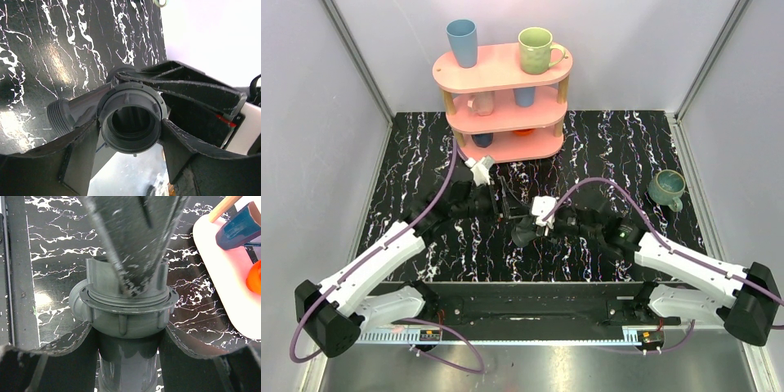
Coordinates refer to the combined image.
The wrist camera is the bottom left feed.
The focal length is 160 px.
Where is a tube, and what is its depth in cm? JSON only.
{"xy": [126, 364], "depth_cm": 11.0}
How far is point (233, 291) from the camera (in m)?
0.440
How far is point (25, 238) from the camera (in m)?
0.326
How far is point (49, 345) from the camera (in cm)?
7.8
